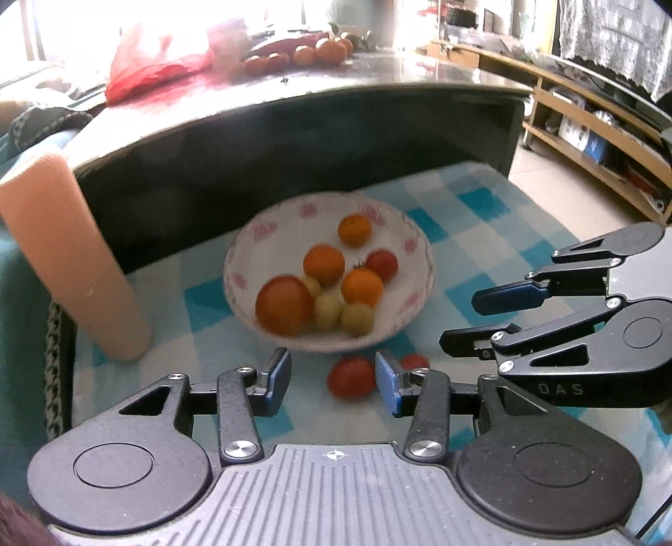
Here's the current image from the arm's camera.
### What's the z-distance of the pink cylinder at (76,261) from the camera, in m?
Maybe 0.152 m.

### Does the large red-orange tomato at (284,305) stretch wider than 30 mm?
yes

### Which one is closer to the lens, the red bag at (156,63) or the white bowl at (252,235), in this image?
That's the white bowl.

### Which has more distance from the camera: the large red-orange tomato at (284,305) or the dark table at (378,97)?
It's the dark table.

